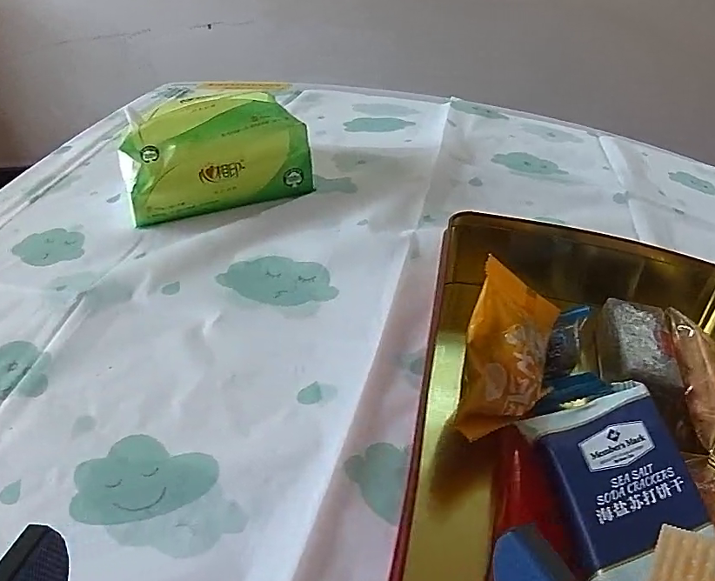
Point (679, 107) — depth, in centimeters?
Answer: Around 103 centimeters.
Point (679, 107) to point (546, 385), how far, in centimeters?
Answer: About 114 centimeters.
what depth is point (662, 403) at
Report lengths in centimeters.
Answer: Roughly 22 centimeters.
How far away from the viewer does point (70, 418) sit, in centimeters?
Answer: It's about 23 centimeters away.
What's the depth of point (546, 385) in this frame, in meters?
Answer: Somewhere near 0.24 meters.
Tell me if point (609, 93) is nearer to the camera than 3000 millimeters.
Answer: Yes
